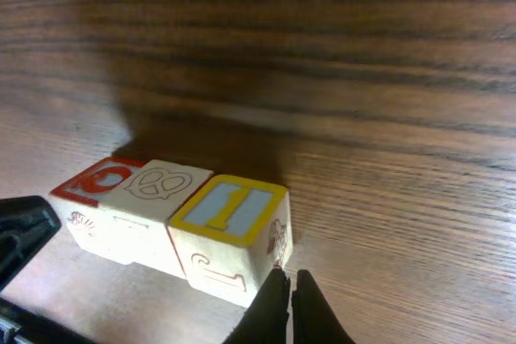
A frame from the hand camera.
Seen from the wrist camera, the red-lettered block at (75,197) is offset from the fingertips by 8 centimetres to the left.
The approach-axis offset between the TCP and the red-lettered block at (75,197) is 3 centimetres.
